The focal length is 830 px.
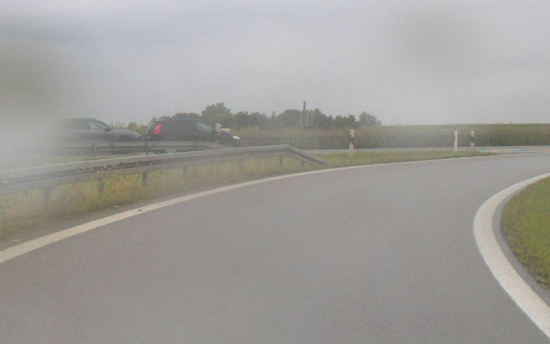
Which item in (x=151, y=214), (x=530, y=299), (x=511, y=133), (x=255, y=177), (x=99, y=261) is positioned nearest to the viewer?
(x=530, y=299)

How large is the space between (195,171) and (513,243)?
9.46 meters

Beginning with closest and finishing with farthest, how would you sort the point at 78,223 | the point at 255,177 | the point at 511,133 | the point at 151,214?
the point at 78,223
the point at 151,214
the point at 255,177
the point at 511,133

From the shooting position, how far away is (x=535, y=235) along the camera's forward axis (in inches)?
461

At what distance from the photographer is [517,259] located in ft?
32.8

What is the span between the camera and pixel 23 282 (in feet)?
23.7

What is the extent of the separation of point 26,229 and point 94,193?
12.1ft

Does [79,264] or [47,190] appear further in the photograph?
[47,190]

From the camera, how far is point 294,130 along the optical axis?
161 feet

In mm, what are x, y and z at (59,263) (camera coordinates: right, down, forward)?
(-2175, 880, 8257)

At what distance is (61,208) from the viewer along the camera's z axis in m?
11.8

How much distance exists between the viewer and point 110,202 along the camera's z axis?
13.4 meters

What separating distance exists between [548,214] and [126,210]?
6.79 metres

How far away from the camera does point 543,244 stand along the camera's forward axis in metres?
10.8

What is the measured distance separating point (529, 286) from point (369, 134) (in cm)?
4192

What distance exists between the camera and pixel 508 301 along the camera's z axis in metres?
7.58

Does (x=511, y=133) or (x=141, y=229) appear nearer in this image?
(x=141, y=229)

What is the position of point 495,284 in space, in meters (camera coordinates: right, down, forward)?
(2.16, 1.05, 8.42)

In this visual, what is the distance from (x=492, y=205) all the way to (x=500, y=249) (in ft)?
16.6

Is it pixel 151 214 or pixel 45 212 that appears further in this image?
pixel 151 214

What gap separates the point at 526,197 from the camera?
17.5 metres

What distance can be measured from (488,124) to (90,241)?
47582 millimetres

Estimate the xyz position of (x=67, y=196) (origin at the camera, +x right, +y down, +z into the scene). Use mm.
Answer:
(-2958, 329, 11624)
